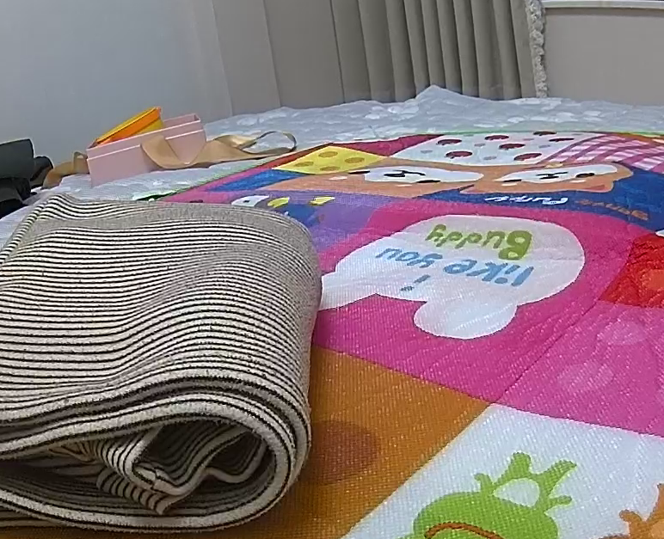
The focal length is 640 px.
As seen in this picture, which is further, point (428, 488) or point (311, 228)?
point (311, 228)

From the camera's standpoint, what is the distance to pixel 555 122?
917mm

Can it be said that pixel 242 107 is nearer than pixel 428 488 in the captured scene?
No

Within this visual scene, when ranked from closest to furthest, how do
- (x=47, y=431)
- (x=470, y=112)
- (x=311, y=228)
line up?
(x=47, y=431), (x=311, y=228), (x=470, y=112)

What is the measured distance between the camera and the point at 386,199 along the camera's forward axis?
19.64 inches

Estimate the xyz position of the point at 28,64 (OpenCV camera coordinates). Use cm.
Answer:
(-70.8, -52.1, 135.8)

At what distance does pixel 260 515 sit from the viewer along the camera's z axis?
0.633ft

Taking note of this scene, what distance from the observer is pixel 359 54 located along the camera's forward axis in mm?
2251

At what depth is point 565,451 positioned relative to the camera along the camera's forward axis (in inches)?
7.79

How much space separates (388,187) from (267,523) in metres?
0.388

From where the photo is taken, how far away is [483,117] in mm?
1031

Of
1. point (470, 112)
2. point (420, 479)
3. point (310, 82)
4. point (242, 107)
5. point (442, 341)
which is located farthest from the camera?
point (310, 82)

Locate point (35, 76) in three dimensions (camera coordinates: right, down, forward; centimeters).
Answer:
(-69.6, -49.1, 137.7)

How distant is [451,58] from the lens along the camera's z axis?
2.070m

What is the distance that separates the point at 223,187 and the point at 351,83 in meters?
1.726

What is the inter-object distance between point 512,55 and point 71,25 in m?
1.321

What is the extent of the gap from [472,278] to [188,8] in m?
1.636

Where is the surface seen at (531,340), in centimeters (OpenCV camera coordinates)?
(8.9, 3.0, 27.7)

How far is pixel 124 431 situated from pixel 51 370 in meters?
0.043

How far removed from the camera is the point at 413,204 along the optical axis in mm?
473

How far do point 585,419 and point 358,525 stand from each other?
9.1cm

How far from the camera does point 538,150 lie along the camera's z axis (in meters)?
0.681
